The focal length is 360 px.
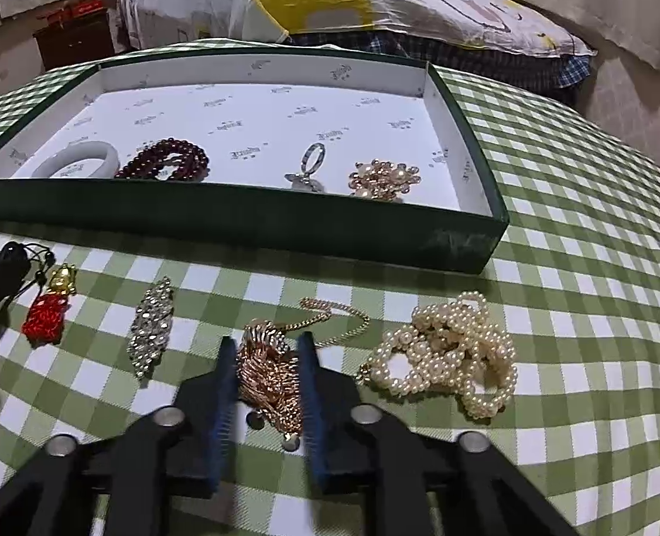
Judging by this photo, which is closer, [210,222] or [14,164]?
[210,222]

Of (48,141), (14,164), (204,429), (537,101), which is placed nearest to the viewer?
(204,429)

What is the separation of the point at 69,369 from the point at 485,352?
0.527 ft

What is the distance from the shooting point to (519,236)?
7.32 inches

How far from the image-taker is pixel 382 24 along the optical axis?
21.13 inches

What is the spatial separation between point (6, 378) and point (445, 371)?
17.9 centimetres

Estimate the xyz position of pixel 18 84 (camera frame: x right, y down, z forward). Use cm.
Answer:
(-201.3, -125.6, 147.2)

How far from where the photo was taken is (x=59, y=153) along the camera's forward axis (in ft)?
0.64

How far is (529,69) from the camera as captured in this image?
859 mm

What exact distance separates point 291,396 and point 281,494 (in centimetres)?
3.4

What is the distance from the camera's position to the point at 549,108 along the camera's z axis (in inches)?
15.70

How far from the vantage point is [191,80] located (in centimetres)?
29.1

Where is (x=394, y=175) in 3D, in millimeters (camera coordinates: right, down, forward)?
(34, -46, 176)

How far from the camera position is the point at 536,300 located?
0.514 ft

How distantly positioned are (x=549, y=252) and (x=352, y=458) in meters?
0.17

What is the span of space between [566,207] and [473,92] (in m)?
0.17

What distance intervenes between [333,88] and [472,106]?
13.5 centimetres

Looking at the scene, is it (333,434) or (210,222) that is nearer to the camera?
(333,434)

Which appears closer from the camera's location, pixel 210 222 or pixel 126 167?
pixel 210 222

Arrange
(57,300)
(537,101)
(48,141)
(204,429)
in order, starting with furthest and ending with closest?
(537,101)
(48,141)
(57,300)
(204,429)

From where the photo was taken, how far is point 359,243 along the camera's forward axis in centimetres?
15.4

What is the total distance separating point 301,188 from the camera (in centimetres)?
18.4

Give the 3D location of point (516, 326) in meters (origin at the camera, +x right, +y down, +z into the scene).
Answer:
(0.086, 0.026, 0.146)
